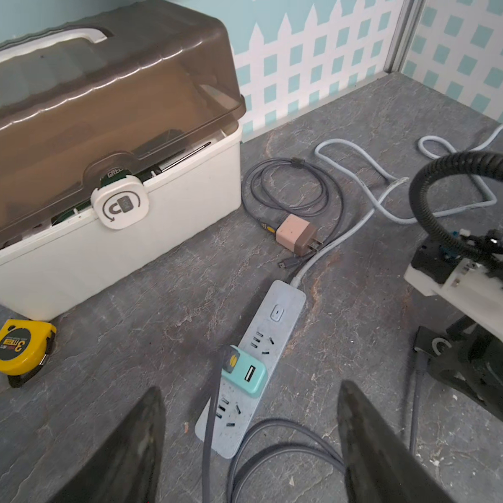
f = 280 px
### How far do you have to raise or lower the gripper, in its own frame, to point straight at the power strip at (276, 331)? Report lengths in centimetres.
13.3 centimetres down

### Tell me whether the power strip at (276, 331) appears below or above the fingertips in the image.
Above

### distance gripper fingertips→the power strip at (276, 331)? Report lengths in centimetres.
Around 22.2 centimetres

